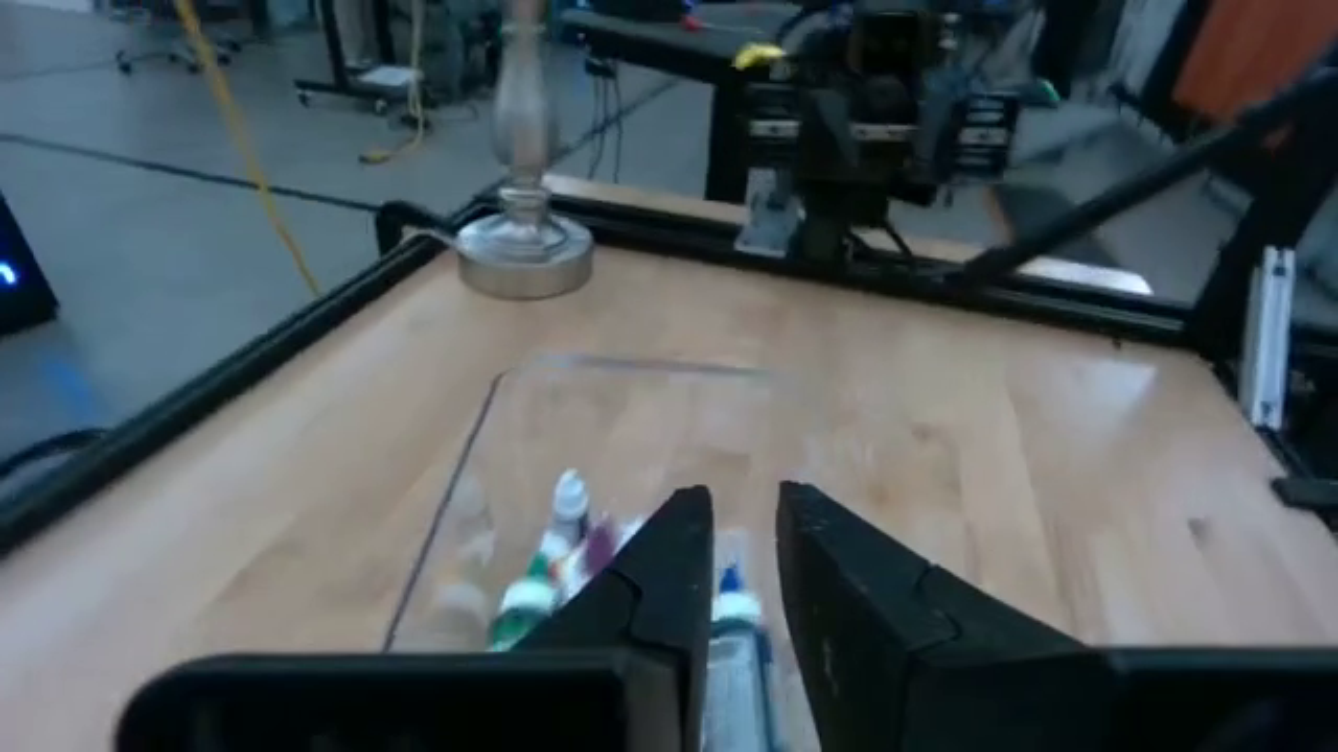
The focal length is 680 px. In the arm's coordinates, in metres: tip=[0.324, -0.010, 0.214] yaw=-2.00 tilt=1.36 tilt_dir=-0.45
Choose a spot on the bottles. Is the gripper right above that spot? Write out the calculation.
Bottles: pixel (565, 546)
Where the gripper would land: below the picture
Gap right in the picture ~ -0.050 m
Gap up in the picture ~ 0.181 m
Picture right, in the arm's axes = (cos(yaw), sin(yaw)) = (cos(-2.00), sin(-2.00)) = (-0.416, -0.909)
Picture up, in the arm's axes = (-sin(yaw), cos(yaw)) = (0.909, -0.416)
Move = gap right * picture right + gap up * picture up = -0.050 * (-0.416, -0.909) + 0.181 * (0.909, -0.416) = (0.185, -0.030) m
Goal = tip + move = (0.324, -0.010) + (0.185, -0.030) = (0.509, -0.040) m
Length of the move = sqrt(0.185**2 + (-0.030)**2) = 0.187 m
Lined up (within 0.02 m)? 0.187 >= 0.02, so no
